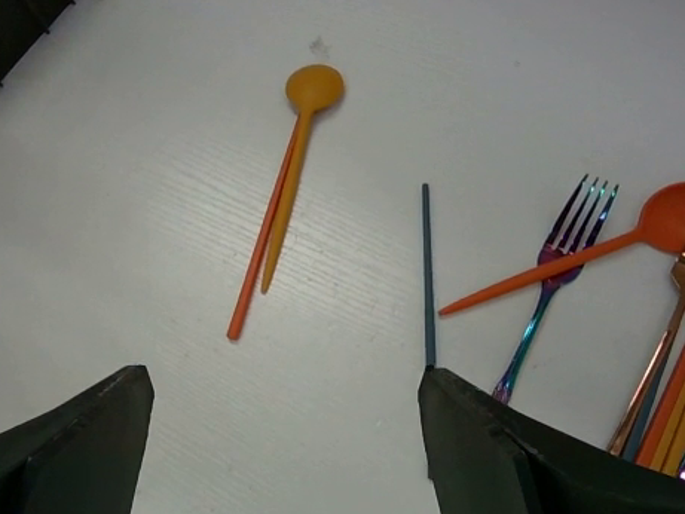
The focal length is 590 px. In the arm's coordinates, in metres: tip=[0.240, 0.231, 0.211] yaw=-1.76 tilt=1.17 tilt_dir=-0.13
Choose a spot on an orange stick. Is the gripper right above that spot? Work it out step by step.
Orange stick: pixel (257, 263)
Where the gripper would land: (338, 438)
Error right in the picture ≈ -0.049 m
Error up in the picture ≈ 0.113 m
Picture right, in the arm's axes = (cos(yaw), sin(yaw)) = (cos(-1.76), sin(-1.76)) = (-0.188, -0.982)
Picture up, in the arm's axes = (-sin(yaw), cos(yaw)) = (0.982, -0.188)
Move = error right × picture right + error up × picture up = -0.049 × (-0.188, -0.982) + 0.113 × (0.982, -0.188) = (0.120, 0.027) m
Goal = tip + move = (0.240, 0.231) + (0.120, 0.027) = (0.360, 0.258) m
Length of the move = √(0.120² + 0.027²) = 0.123 m
Lined up (within 0.02 m)? 0.123 ≥ 0.02, so no
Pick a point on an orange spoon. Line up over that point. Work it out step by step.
Orange spoon: pixel (312, 89)
Where the gripper would land: (338, 438)
Error right in the picture ≈ -0.009 m
Error up in the picture ≈ 0.240 m
Picture right, in the arm's axes = (cos(yaw), sin(yaw)) = (cos(-1.76), sin(-1.76)) = (-0.188, -0.982)
Picture up, in the arm's axes = (-sin(yaw), cos(yaw)) = (0.982, -0.188)
Move = error right × picture right + error up × picture up = -0.009 × (-0.188, -0.982) + 0.240 × (0.982, -0.188) = (0.237, -0.036) m
Goal = tip + move = (0.240, 0.231) + (0.237, -0.036) = (0.477, 0.195) m
Length of the move = √(0.237² + (-0.036)²) = 0.240 m
Lined up before the move (within 0.02 m)? 0.240 ≥ 0.02, so no
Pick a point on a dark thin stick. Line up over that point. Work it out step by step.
Dark thin stick: pixel (427, 269)
Where the gripper would land: (338, 438)
Error right in the picture ≈ 0.059 m
Error up in the picture ≈ 0.102 m
Picture right, in the arm's axes = (cos(yaw), sin(yaw)) = (cos(-1.76), sin(-1.76)) = (-0.188, -0.982)
Picture up, in the arm's axes = (-sin(yaw), cos(yaw)) = (0.982, -0.188)
Move = error right × picture right + error up × picture up = 0.059 × (-0.188, -0.982) + 0.102 × (0.982, -0.188) = (0.089, -0.077) m
Goal = tip + move = (0.240, 0.231) + (0.089, -0.077) = (0.329, 0.154) m
Length of the move = √(0.089² + (-0.077)²) = 0.118 m
Lined up before the move (within 0.02 m)? 0.118 ≥ 0.02, so no
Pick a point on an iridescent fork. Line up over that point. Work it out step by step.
Iridescent fork: pixel (553, 284)
Where the gripper would land: (338, 438)
Error right in the picture ≈ 0.133 m
Error up in the picture ≈ 0.089 m
Picture right, in the arm's axes = (cos(yaw), sin(yaw)) = (cos(-1.76), sin(-1.76)) = (-0.188, -0.982)
Picture up, in the arm's axes = (-sin(yaw), cos(yaw)) = (0.982, -0.188)
Move = error right × picture right + error up × picture up = 0.133 × (-0.188, -0.982) + 0.089 × (0.982, -0.188) = (0.062, -0.147) m
Goal = tip + move = (0.240, 0.231) + (0.062, -0.147) = (0.302, 0.084) m
Length of the move = √(0.062² + (-0.147)²) = 0.160 m
Lined up before the move (within 0.02 m)? 0.160 ≥ 0.02, so no
